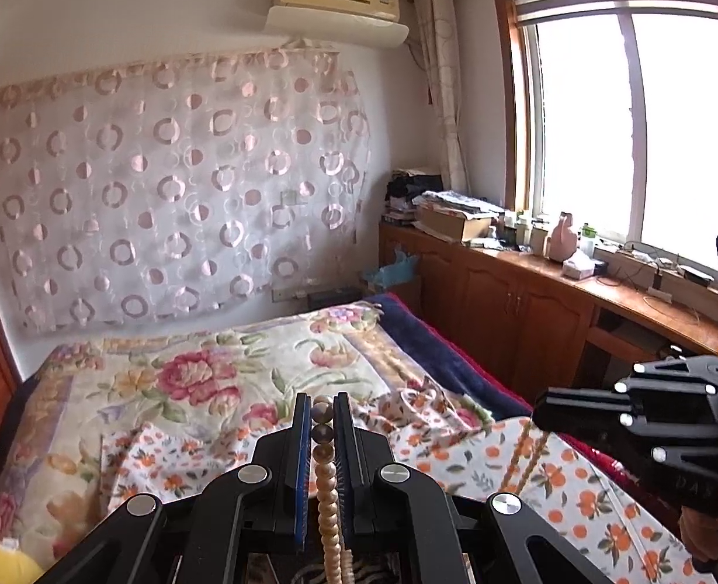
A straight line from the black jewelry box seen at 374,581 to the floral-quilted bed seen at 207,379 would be 3 feet long.
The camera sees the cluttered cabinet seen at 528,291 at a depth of 5 feet.
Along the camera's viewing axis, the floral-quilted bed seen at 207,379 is 3 feet out.
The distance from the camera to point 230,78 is 5 feet.
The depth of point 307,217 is 7 feet.
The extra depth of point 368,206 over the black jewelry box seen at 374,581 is 7 feet.
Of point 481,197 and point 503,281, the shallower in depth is point 503,281.
